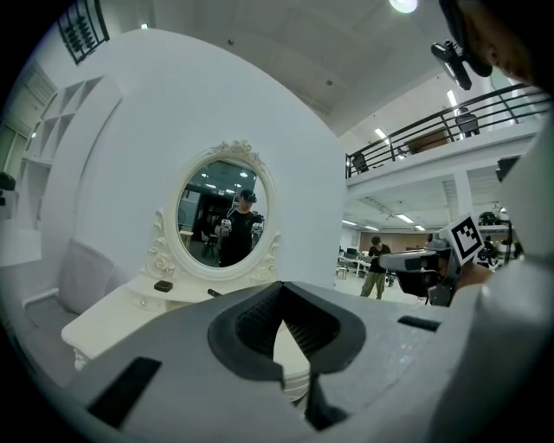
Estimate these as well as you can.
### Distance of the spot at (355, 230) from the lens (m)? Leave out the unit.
5.823

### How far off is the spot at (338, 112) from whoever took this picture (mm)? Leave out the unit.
3788

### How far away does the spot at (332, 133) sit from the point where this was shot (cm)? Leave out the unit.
98.2

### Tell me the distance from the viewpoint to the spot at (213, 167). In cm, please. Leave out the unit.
58.7

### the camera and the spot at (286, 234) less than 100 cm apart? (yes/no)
Yes.

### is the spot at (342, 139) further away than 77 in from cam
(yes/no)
Yes.

